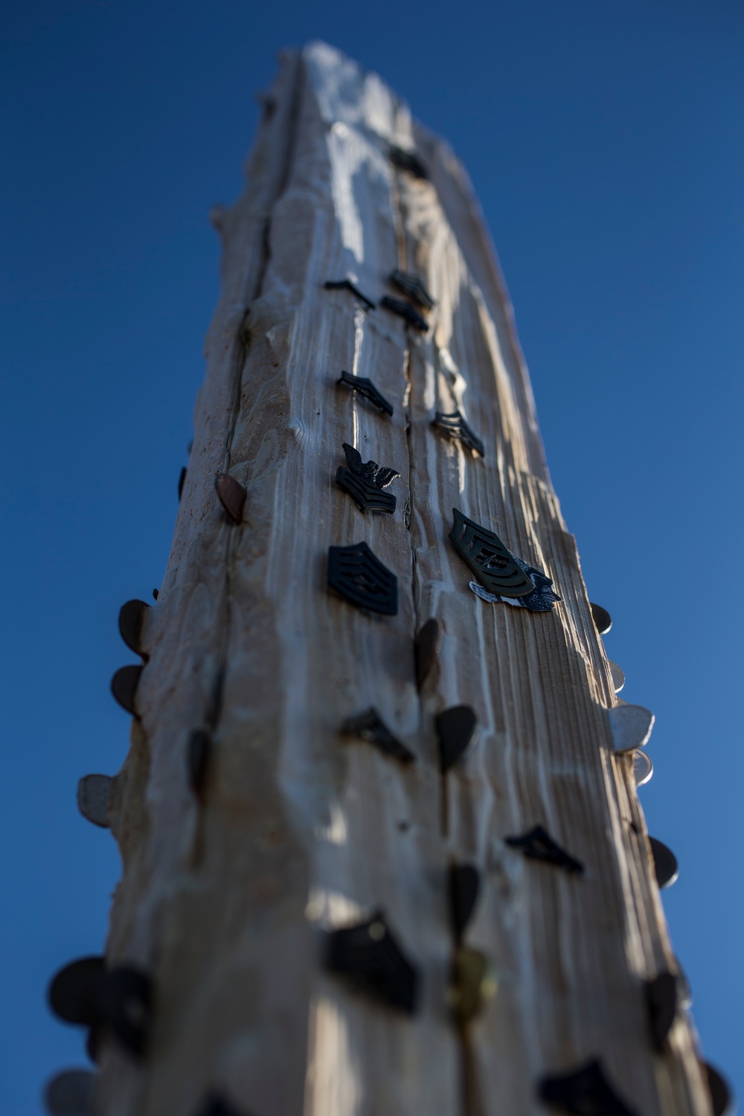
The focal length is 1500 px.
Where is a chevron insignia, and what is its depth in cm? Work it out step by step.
Position in the image: (373, 962)
Opposite edges: (334, 930), (415, 1001)
Apparent span = sqrt((415 - 334)^2 + (1001 - 930)^2) = 108 px
Real span ≈ 2.6 cm
Distance = focal length * real span / apparent span = 1500 * 2.6 / 108 = 36.1 cm
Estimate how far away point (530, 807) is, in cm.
42.8
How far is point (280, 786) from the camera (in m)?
0.39
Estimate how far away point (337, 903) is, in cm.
36.8
